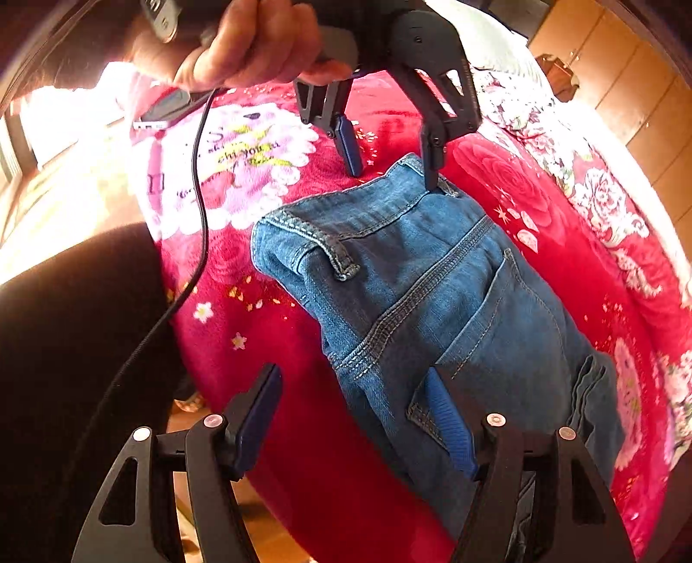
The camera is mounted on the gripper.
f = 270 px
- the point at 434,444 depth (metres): 0.118
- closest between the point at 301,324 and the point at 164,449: point at 164,449
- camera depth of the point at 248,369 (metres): 0.139
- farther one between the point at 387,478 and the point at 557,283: point at 557,283
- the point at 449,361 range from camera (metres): 0.137
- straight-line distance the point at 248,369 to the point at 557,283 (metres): 0.333
